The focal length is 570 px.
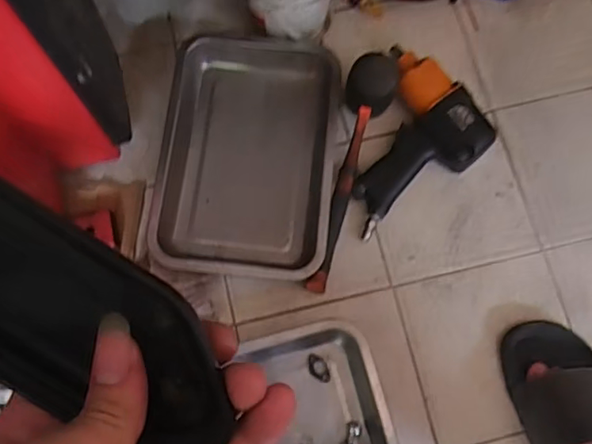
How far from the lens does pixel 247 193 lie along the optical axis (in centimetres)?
74.1

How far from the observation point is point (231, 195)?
739mm

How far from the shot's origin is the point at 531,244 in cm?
73.0

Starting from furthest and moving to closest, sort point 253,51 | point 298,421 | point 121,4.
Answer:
point 253,51
point 298,421
point 121,4

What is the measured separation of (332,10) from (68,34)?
1.399 feet

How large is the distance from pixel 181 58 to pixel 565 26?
546 millimetres

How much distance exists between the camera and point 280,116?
0.77 m

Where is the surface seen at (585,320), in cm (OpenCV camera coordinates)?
(35.9, 12.2, 70.1)

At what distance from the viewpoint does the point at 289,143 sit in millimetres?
758

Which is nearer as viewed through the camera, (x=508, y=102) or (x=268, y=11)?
(x=268, y=11)

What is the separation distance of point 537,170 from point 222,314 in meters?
0.46

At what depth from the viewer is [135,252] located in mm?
714

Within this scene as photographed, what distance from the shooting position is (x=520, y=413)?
66.8 centimetres

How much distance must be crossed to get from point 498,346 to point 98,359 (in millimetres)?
603

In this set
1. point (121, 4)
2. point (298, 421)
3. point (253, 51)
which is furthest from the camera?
point (253, 51)

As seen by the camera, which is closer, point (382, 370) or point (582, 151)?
point (382, 370)

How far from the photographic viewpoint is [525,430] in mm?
662

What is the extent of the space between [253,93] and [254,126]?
4.6 centimetres

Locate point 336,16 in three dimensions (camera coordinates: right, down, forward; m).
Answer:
(0.058, -0.295, 0.811)

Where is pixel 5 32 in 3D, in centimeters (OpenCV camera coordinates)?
(-22.4, -14.6, 43.8)

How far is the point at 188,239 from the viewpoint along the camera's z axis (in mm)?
709

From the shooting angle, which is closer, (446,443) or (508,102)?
(446,443)

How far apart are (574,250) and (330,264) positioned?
1.044ft
